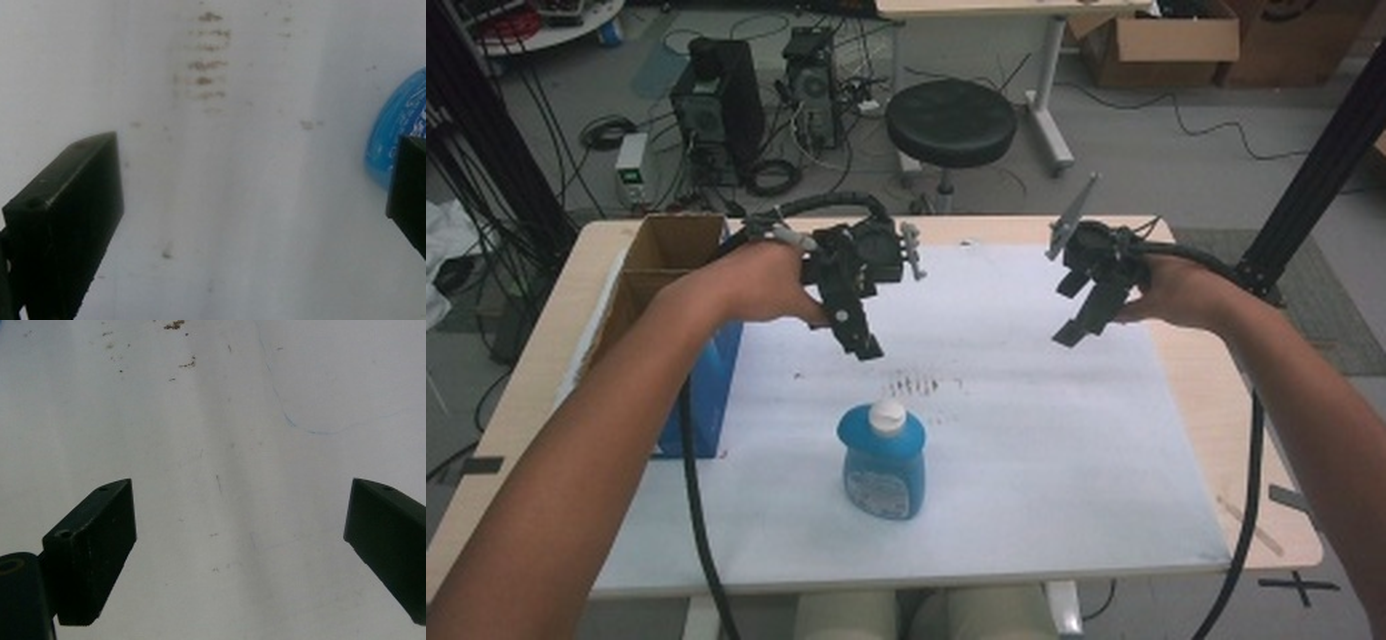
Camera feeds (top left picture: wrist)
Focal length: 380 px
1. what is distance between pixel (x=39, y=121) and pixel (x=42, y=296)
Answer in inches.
Pixel (x=42, y=296) lies at a distance from pixel (x=39, y=121) of about 10 in.
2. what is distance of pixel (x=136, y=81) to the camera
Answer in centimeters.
The estimated depth of pixel (x=136, y=81) from the camera is 28 cm.
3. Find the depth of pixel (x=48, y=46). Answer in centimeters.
The distance from the camera to pixel (x=48, y=46) is 29 cm.
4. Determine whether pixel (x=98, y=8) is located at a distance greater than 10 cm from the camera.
yes
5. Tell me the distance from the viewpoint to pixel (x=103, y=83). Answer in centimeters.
The estimated depth of pixel (x=103, y=83) from the camera is 28 cm.
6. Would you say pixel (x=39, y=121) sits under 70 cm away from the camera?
yes
